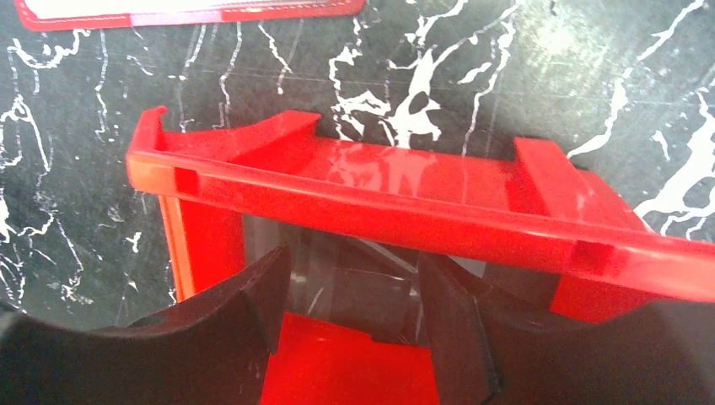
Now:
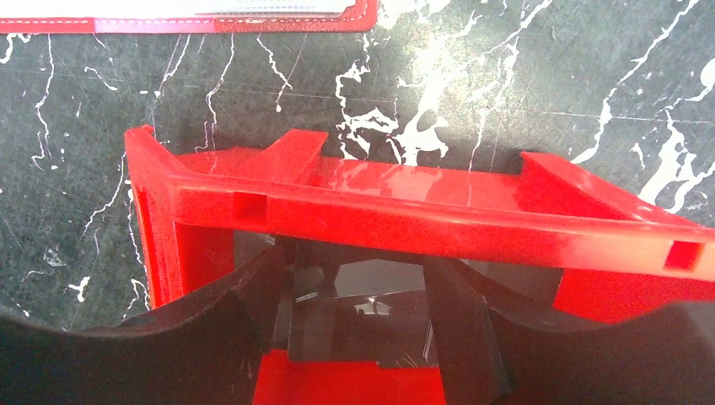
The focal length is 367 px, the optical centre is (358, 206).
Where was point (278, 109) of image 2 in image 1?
[280, 91]
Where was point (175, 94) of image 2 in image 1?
[196, 78]
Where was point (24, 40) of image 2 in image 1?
[85, 34]
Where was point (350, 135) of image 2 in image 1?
[344, 117]
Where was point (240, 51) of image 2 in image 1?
[246, 38]
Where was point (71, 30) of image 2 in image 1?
[115, 25]
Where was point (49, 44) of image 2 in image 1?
[102, 37]
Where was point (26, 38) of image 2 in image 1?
[87, 33]
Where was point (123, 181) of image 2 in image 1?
hidden
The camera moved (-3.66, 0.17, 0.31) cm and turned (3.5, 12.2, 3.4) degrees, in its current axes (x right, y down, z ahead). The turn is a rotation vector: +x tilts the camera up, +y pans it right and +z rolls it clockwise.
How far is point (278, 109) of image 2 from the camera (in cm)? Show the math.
Match in image 1: (280, 91)
Lens distortion: small
Without the rotation = (280, 91) rotated by (-3.5, -12.2, -3.4) degrees = (189, 115)
Disparity in x = 189 - 278 = -89 px
Pixels from centre = 189 - 358 = -169 px
Depth = (focal length * move right - pixels from centre * move ahead) / disparity = (367 * (-3.66) - (-169) * 0.31) / (-89) = (-1343.22 - (-52.39)) / (-89) = -1290.83 / (-89) = 14.5 cm
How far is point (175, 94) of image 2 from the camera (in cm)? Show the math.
Match in image 1: (196, 78)
Lens distortion: small
Without the rotation = (196, 78) rotated by (-3.5, -12.2, -3.4) degrees = (88, 101)
Disparity in x = 88 - 175 = -87 px
Pixels from centre = 88 - 358 = -270 px
Depth = (focal length * move right - pixels from centre * move ahead) / disparity = (367 * (-3.66) - (-270) * 0.31) / (-87) = (-1343.22 - (-83.7)) / (-87) = -1259.52 / (-87) = 14.5 cm
